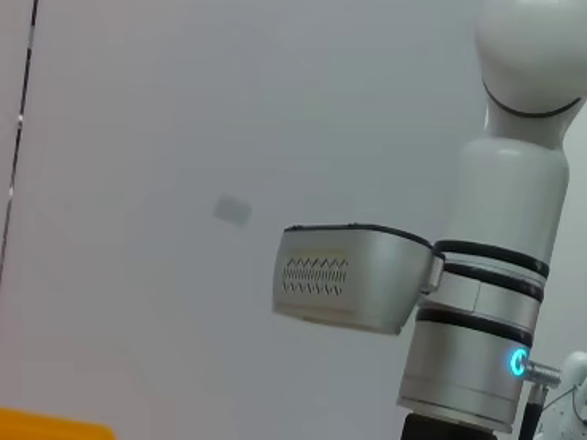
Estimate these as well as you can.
Looking through the camera, the spot at (171, 357) is about 32.5 inches away.
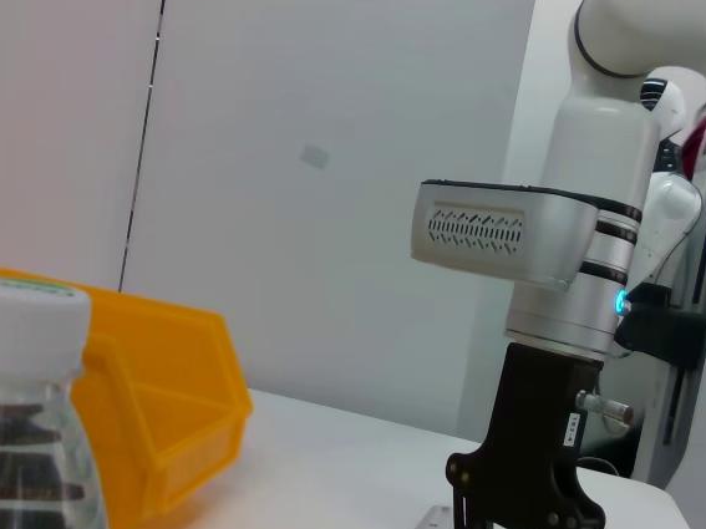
Looking through the camera, the spot at (694, 91) is about 87.1 inches away.
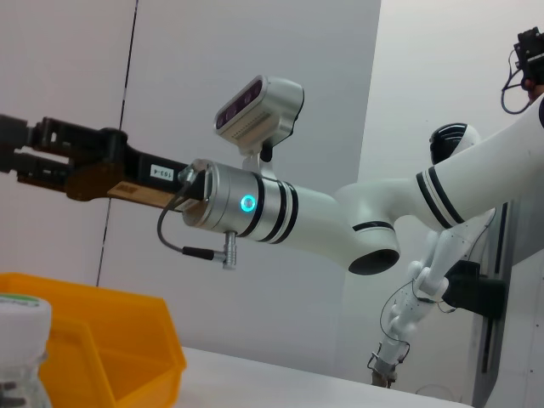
Looking through the camera, the spot at (343, 339) is about 90.8 inches away.
